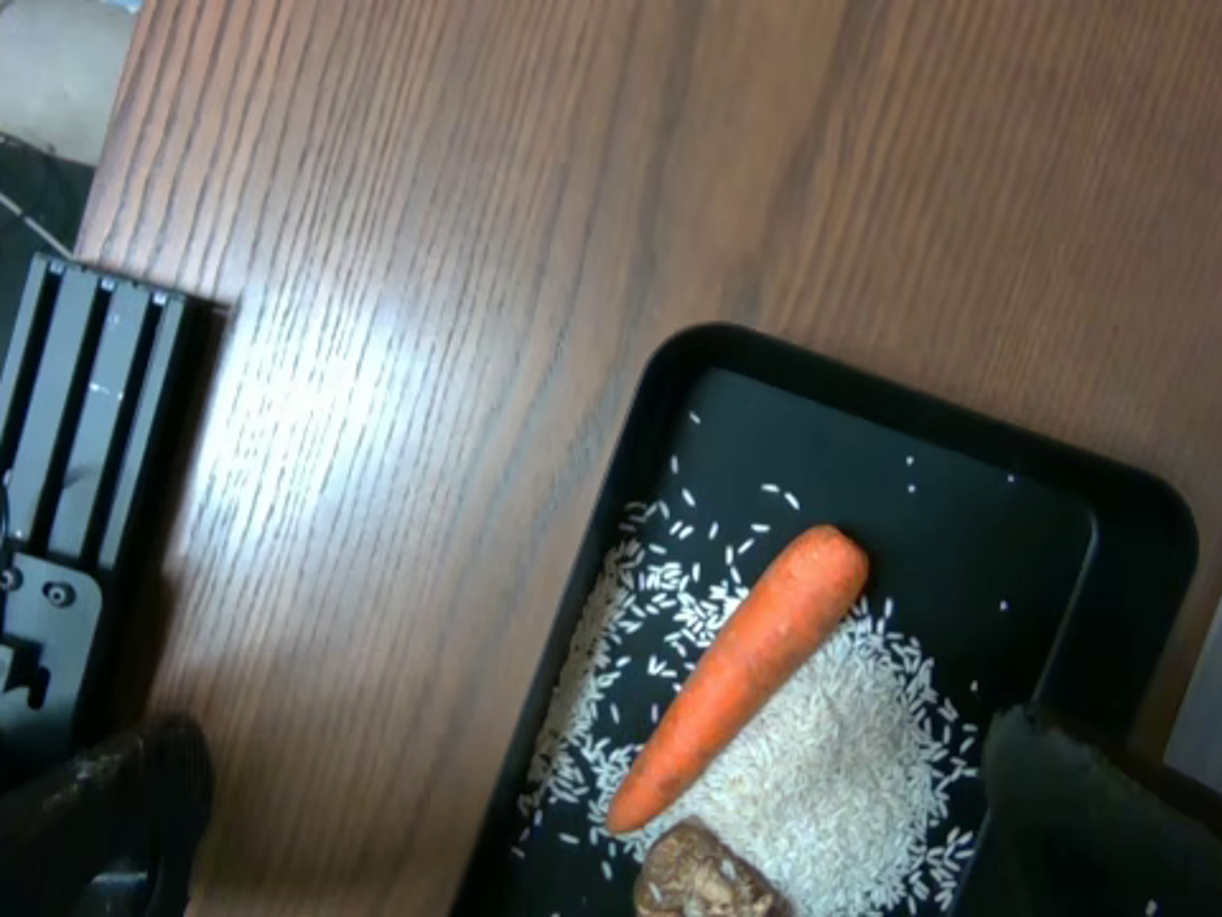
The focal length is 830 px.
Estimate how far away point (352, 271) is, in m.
0.304
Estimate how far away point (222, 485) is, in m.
0.311
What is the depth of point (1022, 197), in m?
0.294
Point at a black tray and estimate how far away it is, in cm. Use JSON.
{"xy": [996, 520], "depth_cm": 29.8}
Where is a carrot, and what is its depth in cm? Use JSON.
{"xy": [787, 615], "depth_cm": 27.7}
